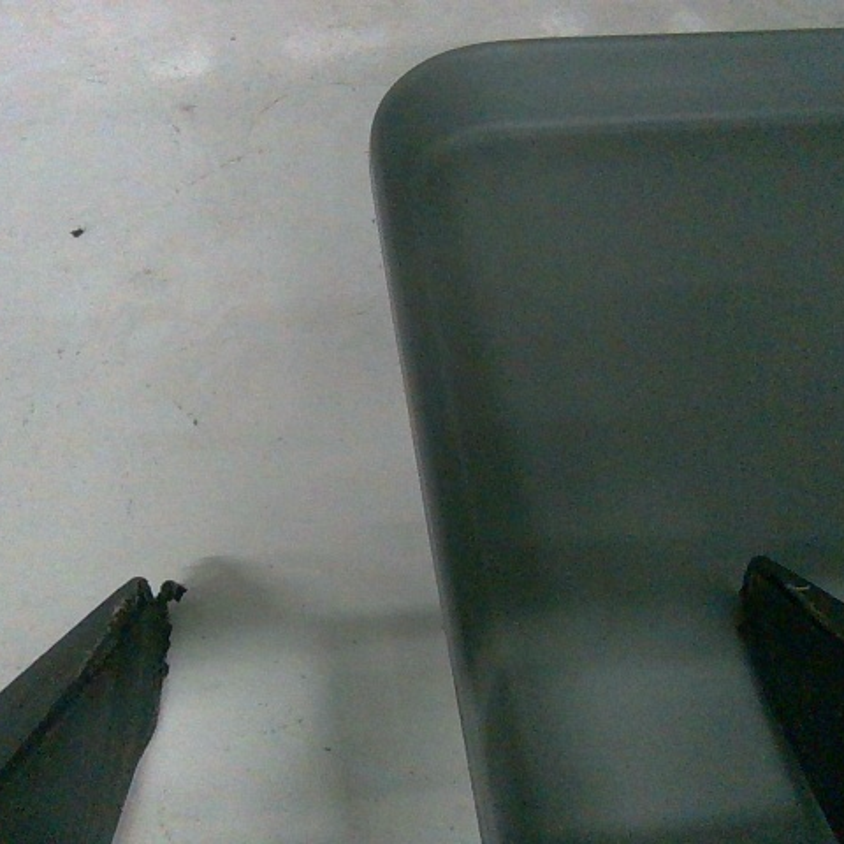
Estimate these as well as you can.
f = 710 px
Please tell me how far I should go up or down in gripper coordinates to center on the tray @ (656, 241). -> You'd move 3.0 centimetres up.
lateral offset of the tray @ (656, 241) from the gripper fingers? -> Just about 4.9 centimetres to the right.
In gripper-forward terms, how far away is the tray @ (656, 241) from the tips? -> Still 7.0 centimetres.
